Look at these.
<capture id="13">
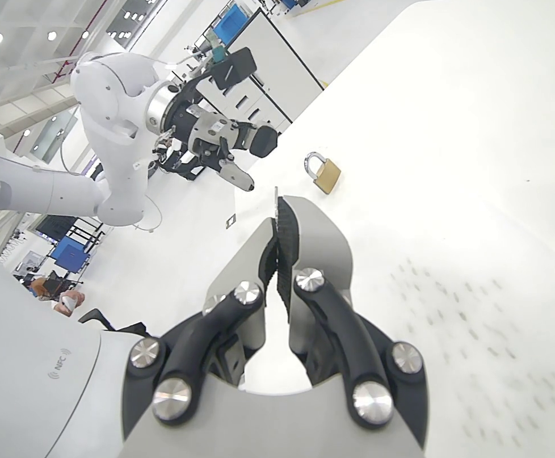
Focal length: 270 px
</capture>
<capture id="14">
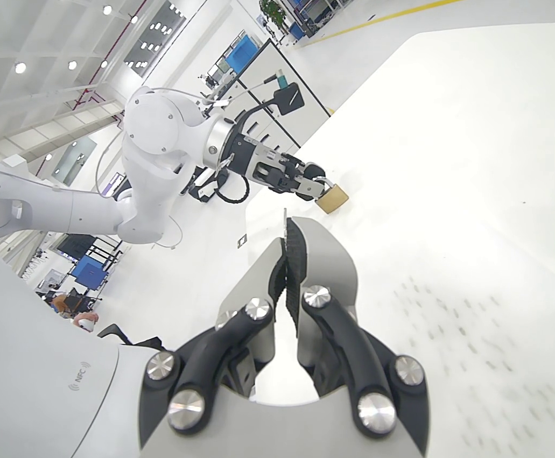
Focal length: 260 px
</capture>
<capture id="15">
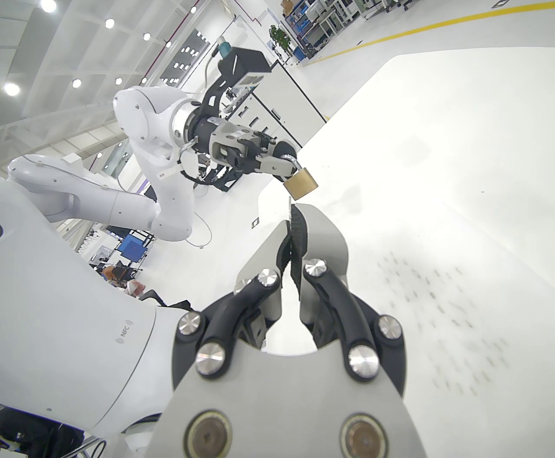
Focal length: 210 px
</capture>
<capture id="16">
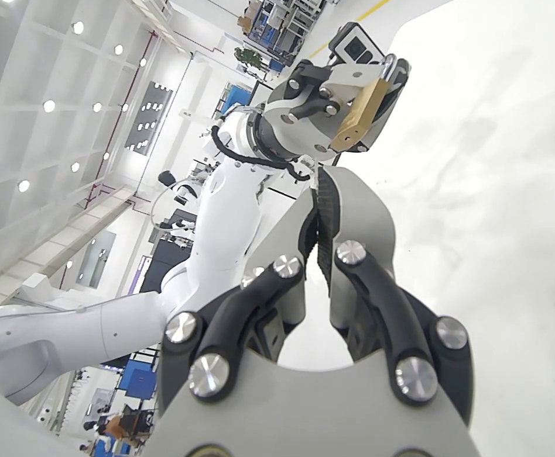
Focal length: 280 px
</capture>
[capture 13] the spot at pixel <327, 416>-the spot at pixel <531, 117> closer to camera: The spot at pixel <327, 416>.
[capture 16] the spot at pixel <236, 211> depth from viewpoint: 35.8cm.
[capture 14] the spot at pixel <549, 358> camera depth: 15.0cm.
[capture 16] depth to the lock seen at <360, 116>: 15.2cm.
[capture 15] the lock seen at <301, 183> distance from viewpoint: 28.5cm.
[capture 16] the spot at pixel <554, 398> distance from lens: 18.1cm.
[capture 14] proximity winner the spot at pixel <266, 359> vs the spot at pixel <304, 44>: The spot at pixel <266, 359>.
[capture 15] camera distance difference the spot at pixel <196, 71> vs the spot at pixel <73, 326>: 475.2cm.
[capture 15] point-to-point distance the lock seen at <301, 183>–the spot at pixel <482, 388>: 25.8cm.
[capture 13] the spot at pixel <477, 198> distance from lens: 24.6cm.
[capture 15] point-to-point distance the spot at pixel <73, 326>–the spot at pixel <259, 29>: 643.7cm.
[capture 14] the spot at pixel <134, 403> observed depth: 33.8cm.
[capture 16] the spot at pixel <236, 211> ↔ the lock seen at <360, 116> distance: 23.2cm.
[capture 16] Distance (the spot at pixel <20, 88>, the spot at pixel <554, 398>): 470.4cm.
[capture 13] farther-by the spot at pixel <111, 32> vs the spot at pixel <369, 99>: 415.6cm.
